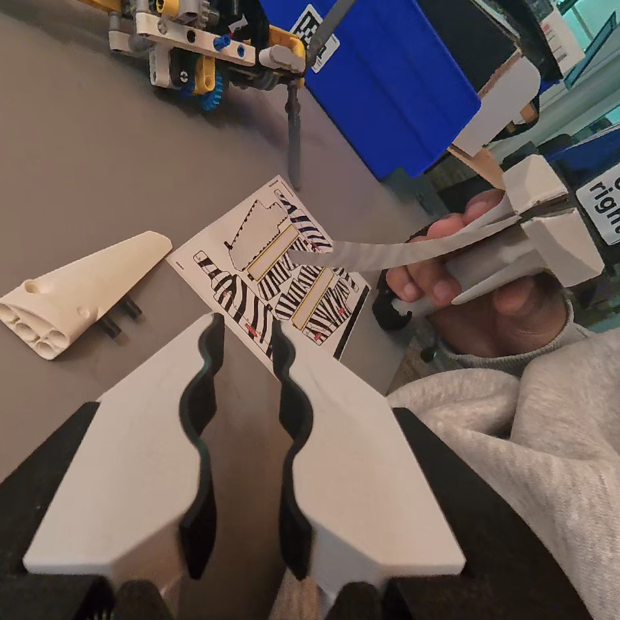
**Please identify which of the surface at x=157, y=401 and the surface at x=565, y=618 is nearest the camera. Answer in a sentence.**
Between the surface at x=157, y=401 and the surface at x=565, y=618, the one that comes first in depth is the surface at x=565, y=618.

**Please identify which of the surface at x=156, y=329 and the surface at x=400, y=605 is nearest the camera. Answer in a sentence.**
Between the surface at x=156, y=329 and the surface at x=400, y=605, the one that comes first in depth is the surface at x=400, y=605.

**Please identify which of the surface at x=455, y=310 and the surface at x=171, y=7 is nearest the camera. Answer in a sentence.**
Between the surface at x=455, y=310 and the surface at x=171, y=7, the one that comes first in depth is the surface at x=171, y=7.

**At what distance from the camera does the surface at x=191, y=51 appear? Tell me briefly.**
The depth at the surface at x=191, y=51 is 236 millimeters.

